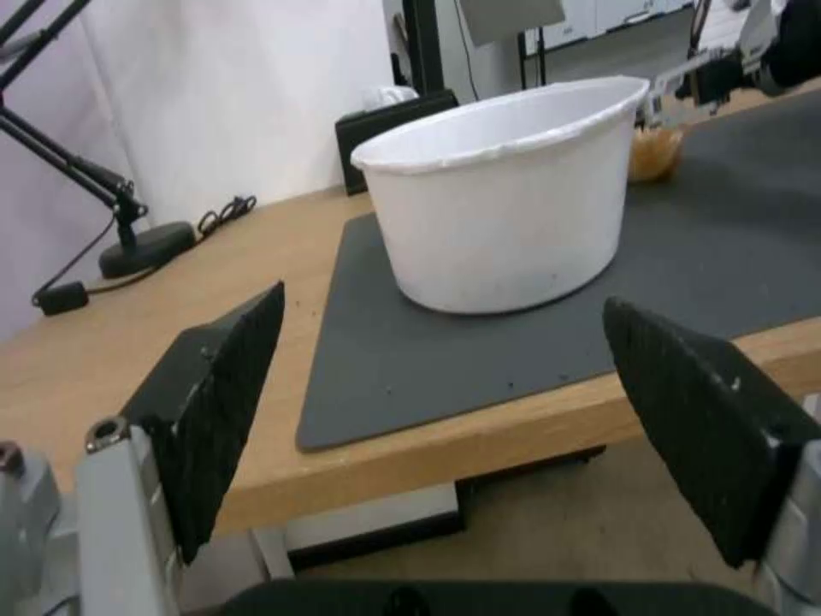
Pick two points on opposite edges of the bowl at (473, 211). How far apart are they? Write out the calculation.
True size ≈ 18.0 cm
Opposite edges: (382, 234), (628, 173)
Size in the image = sqrt((628 - 382)^2 + (234 - 173)^2) = 253 px
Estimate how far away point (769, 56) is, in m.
0.338
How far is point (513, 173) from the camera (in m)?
0.248
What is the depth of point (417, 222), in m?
0.287
